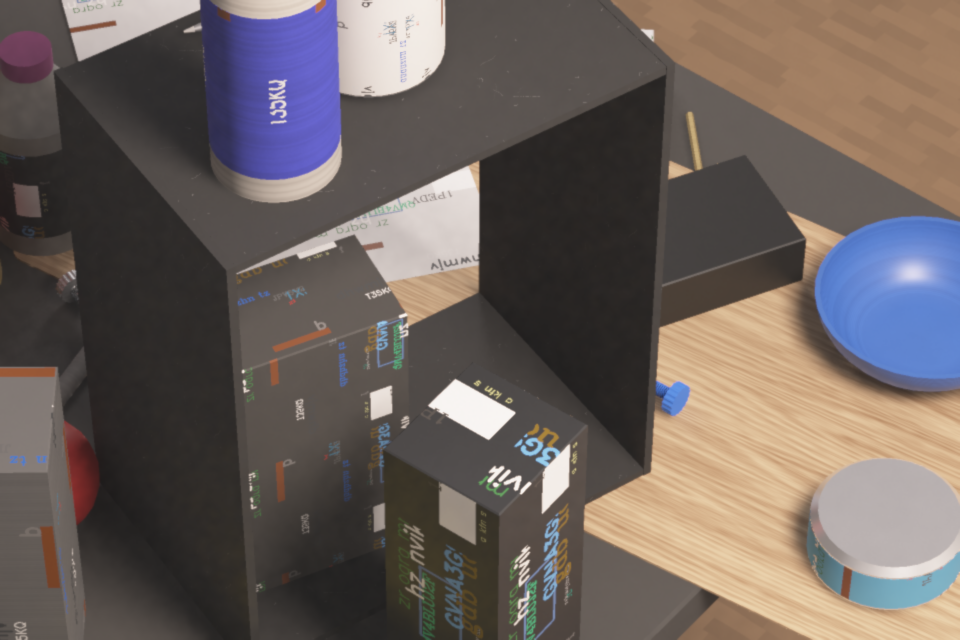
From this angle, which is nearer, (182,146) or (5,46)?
(182,146)

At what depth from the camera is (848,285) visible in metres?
2.09

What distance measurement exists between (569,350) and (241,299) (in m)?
0.25

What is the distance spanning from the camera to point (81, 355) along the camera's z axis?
2.06 m

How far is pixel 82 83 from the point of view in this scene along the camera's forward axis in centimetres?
177.7

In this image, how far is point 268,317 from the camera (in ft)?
6.04

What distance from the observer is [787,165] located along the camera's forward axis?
218.3 centimetres

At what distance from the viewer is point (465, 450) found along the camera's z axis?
1762mm

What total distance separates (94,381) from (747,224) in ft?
1.33

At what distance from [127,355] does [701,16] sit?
1.72 meters

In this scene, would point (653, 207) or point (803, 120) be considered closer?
point (653, 207)

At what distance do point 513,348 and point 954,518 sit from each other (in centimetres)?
28.2

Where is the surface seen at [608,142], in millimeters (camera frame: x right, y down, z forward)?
(67, -92, 1876)

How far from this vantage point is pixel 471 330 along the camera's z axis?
207.9 centimetres

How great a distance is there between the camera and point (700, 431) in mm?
2033

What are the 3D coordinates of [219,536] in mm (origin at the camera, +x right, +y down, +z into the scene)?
(-134, 111, 1863)

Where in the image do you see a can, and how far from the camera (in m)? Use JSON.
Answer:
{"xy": [885, 533], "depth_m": 1.937}

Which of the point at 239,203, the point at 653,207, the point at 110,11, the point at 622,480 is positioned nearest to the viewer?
the point at 239,203
